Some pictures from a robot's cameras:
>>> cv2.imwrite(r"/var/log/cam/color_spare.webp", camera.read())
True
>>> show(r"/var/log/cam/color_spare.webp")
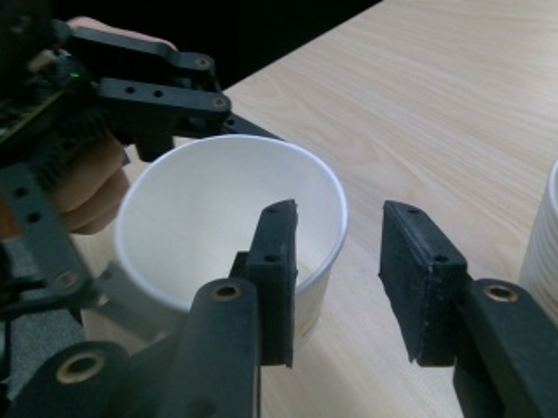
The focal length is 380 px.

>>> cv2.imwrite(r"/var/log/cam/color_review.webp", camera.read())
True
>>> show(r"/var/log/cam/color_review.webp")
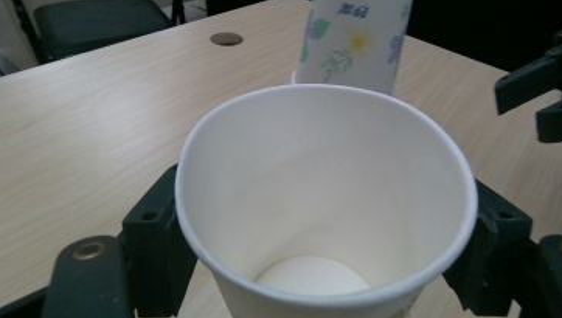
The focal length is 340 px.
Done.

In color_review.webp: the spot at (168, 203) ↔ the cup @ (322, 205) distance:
6 centimeters
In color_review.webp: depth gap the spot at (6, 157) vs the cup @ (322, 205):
18 centimeters
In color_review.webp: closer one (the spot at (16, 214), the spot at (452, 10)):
The spot at (16, 214)
